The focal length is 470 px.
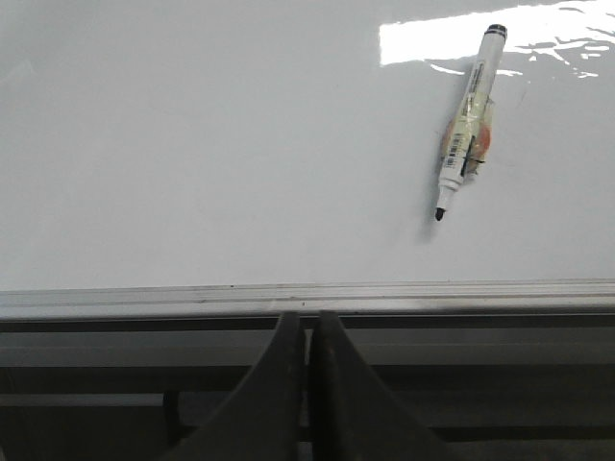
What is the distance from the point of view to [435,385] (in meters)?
0.377

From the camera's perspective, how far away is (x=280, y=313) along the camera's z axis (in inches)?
12.17

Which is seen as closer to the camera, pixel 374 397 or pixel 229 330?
pixel 374 397

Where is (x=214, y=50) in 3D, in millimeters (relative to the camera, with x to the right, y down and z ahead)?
(-70, -120, 355)

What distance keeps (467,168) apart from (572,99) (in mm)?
92

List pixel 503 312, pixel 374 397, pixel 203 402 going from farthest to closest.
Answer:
pixel 203 402, pixel 503 312, pixel 374 397

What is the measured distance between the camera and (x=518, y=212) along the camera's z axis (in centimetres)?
31.6

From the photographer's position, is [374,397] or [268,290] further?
[268,290]

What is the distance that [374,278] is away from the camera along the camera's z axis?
12.35 inches

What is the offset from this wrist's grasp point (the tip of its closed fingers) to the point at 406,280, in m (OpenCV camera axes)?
(0.065, 0.013, 0.196)

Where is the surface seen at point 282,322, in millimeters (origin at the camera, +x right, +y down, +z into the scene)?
(-6, 24, 104)

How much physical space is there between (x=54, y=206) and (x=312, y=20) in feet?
0.753

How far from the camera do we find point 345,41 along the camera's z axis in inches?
13.76

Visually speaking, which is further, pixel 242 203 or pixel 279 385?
pixel 242 203

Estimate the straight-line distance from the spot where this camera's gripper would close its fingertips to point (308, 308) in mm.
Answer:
194

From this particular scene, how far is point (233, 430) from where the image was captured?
0.218 ft

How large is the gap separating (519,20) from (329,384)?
344 mm

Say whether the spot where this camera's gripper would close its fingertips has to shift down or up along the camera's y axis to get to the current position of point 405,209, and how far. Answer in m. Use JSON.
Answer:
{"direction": "up", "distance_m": 0.034}

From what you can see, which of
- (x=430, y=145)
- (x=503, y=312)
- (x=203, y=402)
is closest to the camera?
(x=503, y=312)

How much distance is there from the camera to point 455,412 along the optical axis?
0.381 metres

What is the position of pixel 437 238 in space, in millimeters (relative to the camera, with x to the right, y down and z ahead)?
(86, 18, 315)

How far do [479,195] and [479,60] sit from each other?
0.089 meters

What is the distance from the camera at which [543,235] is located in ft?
1.022

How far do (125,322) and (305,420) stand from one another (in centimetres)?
23.1

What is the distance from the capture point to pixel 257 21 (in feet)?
1.173

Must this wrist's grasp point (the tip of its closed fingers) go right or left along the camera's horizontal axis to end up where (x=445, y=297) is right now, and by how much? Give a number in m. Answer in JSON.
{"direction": "right", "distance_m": 0.089}

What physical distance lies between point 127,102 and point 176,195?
0.082 m
